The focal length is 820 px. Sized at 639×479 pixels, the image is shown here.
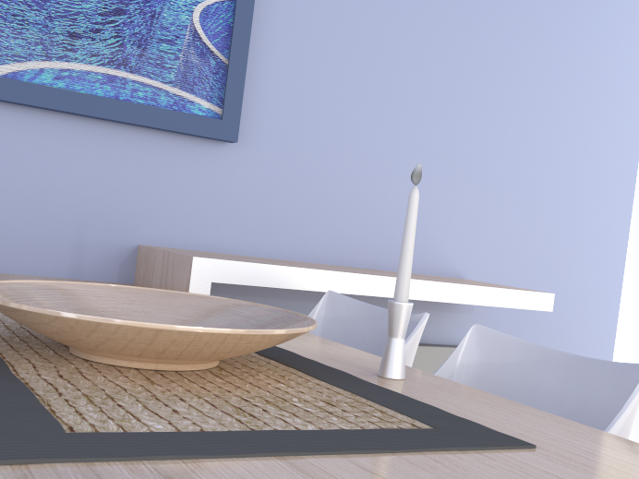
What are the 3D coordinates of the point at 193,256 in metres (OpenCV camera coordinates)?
(-0.33, 0.04, 2.14)

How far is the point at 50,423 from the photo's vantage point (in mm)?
769

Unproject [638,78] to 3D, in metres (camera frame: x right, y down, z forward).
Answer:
(1.37, -0.69, 3.56)

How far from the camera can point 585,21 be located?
338cm

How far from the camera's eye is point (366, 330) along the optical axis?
2.09 m

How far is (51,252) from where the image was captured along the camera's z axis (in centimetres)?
237

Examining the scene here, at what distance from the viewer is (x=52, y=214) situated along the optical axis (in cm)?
237

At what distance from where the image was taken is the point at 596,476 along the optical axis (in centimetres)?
84

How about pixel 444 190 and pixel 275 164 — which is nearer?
pixel 275 164

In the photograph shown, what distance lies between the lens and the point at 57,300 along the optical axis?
1.31 m

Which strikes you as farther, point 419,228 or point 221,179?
point 419,228

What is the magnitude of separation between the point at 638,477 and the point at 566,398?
658 mm

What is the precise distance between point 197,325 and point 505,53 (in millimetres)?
2214

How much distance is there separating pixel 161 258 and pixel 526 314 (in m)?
1.65

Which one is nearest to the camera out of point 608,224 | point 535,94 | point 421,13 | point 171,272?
point 171,272

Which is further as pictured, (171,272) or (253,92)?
(253,92)

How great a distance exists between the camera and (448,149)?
307cm

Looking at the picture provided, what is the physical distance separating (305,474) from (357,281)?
164cm

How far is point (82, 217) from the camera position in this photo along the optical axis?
2.41 m

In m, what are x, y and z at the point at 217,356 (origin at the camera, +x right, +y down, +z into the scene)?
(-0.14, 0.16, 1.10)

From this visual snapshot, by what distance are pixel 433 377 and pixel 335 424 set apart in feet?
1.60

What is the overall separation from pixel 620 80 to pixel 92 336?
3.05 metres

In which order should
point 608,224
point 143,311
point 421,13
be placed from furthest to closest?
point 608,224
point 421,13
point 143,311
